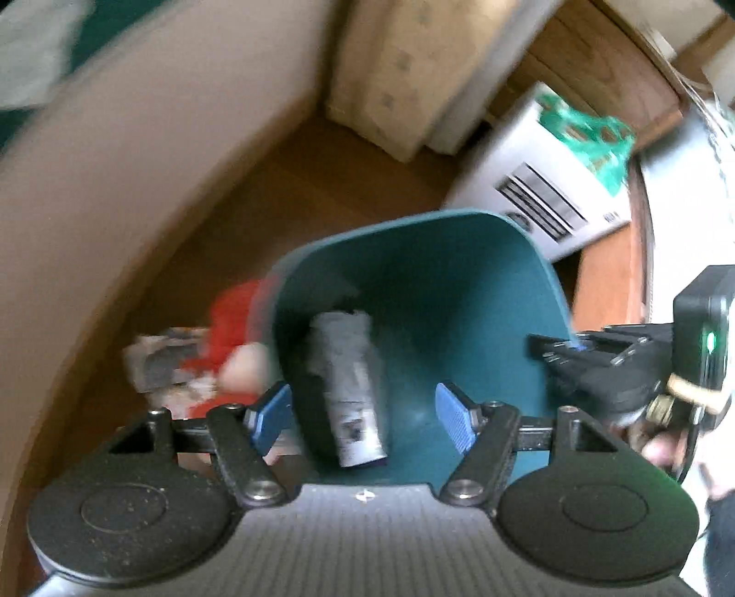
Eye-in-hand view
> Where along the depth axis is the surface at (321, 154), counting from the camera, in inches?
roughly 21.5 inches
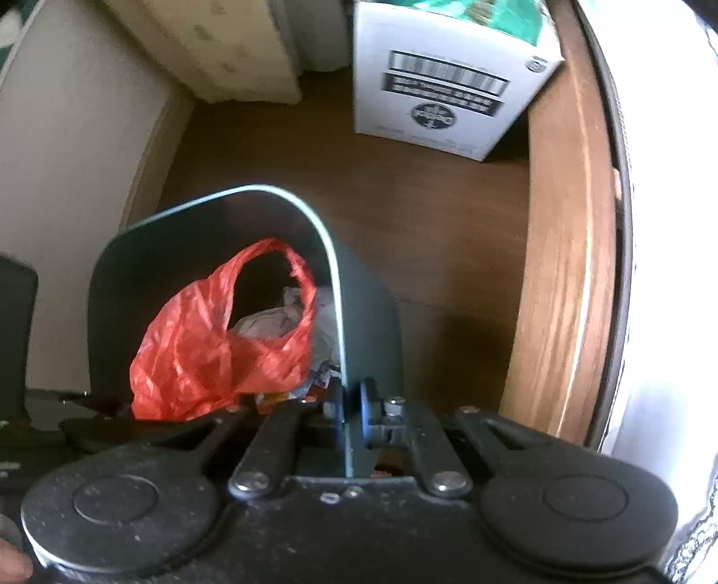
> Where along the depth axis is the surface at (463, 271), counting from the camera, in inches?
roughly 18.1 inches
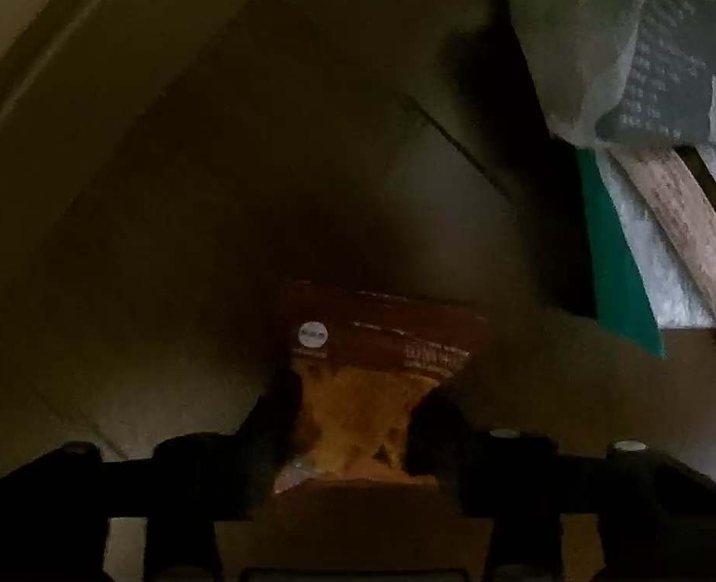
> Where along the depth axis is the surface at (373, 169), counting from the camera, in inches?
roughly 5.7 inches
